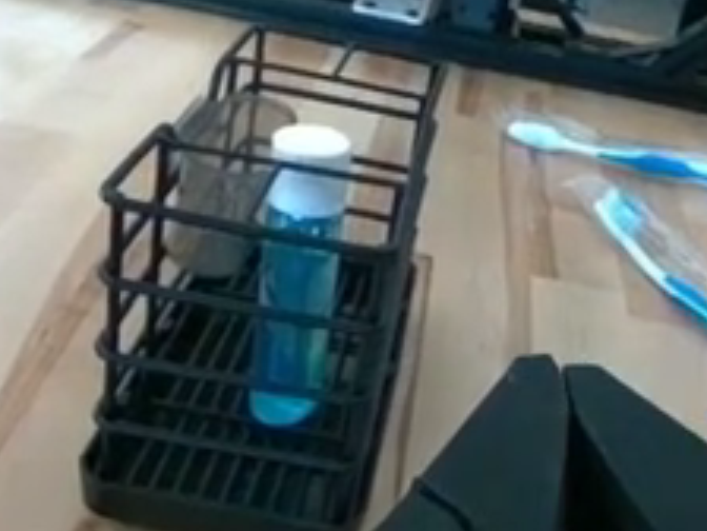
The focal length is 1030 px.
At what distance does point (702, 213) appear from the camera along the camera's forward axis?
0.54m

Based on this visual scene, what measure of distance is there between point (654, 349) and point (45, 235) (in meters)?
0.25

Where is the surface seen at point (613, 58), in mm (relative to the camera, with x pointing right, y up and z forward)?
(181, 143, 689)

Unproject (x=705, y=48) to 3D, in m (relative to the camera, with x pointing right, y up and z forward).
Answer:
(0.242, 0.149, 0.676)

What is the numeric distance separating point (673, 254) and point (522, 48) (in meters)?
0.25

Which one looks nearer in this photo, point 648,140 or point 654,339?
point 654,339

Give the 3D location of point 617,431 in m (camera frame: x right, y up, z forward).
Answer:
(0.023, -0.014, 0.086)

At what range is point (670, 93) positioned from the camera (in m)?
0.69

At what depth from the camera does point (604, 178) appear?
560mm

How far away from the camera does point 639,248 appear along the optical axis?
489mm

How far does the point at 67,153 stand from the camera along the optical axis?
0.49 m

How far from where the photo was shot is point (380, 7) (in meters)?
0.70

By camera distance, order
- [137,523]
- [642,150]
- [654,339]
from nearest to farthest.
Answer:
[137,523] → [654,339] → [642,150]

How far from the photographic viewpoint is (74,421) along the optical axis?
0.33 metres

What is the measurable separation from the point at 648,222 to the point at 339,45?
0.794ft

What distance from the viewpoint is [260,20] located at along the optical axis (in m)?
0.70

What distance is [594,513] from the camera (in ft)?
0.28

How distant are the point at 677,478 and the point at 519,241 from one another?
1.349 ft

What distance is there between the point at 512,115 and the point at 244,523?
39.7cm

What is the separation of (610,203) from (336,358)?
24.5cm

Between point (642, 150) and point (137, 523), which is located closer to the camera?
point (137, 523)

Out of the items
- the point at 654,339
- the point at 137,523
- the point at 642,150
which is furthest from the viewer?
the point at 642,150
